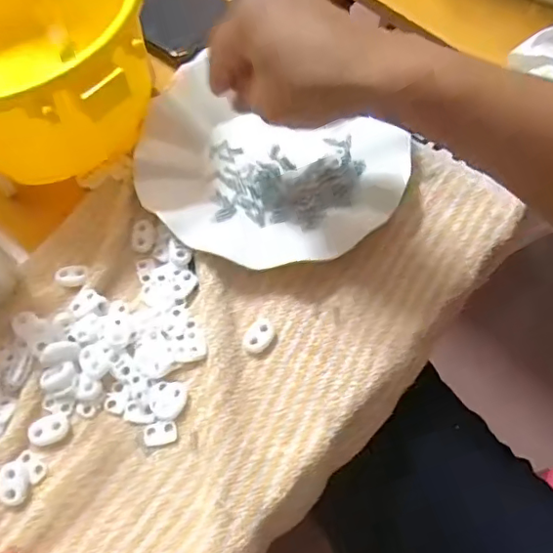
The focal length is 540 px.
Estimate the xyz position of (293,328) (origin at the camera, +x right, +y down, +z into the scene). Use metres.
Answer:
(0.011, 0.033, 0.342)

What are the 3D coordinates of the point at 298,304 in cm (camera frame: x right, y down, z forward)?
(1.4, 1.8, 34.9)

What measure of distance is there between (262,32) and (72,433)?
24.4cm

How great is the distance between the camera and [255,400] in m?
0.32

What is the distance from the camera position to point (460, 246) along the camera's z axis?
36.5 centimetres

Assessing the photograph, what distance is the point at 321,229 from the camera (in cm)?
35.6

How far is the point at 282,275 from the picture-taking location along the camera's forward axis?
1.165 ft

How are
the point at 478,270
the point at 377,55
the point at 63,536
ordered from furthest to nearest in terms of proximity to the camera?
the point at 478,270 → the point at 63,536 → the point at 377,55

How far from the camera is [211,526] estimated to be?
11.46 inches

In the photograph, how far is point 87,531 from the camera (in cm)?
29.4

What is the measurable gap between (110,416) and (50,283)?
9.9cm

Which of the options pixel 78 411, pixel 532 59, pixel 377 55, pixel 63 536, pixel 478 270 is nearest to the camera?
pixel 377 55

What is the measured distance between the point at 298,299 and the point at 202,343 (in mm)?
67

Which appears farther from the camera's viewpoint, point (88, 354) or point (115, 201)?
point (115, 201)

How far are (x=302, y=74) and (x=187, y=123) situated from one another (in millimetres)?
168

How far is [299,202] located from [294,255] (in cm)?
5.0

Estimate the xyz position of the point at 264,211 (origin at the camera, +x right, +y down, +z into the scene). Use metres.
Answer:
(-0.008, -0.045, 0.375)

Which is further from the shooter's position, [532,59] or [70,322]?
[532,59]

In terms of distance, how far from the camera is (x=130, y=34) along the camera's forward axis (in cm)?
32.3

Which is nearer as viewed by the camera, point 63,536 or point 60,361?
point 63,536

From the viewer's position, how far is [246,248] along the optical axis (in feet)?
1.15

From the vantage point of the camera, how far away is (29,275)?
35.7 cm

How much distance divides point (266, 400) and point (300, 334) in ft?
0.15
